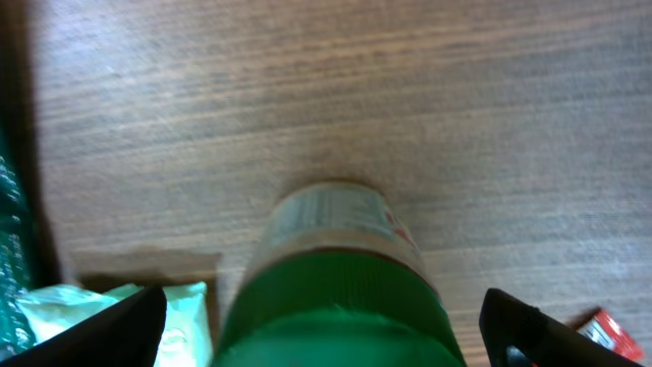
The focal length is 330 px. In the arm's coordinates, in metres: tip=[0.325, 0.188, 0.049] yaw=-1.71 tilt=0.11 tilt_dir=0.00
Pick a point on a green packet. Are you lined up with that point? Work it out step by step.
Green packet: pixel (57, 306)
Where the gripper would land: (325, 217)
Error right in the image ≈ -0.122 m
Error up in the image ≈ -0.039 m
Image right, in the arm's axes = (cos(yaw), sin(yaw)) = (cos(-1.71), sin(-1.71)) = (-0.139, -0.990)
Image up, in the arm's axes = (-sin(yaw), cos(yaw)) = (0.990, -0.139)
Move = error right × image right + error up × image up = -0.122 × (-0.139, -0.990) + (-0.039) × (0.990, -0.139) = (-0.022, 0.126) m
New position = tip + move = (0.325, 0.188) + (-0.022, 0.126) = (0.303, 0.314) m
Distance to move = √((-0.022)² + 0.126²) = 0.128 m
Lined up (within 0.02 m)? 0.128 ≥ 0.02, so no
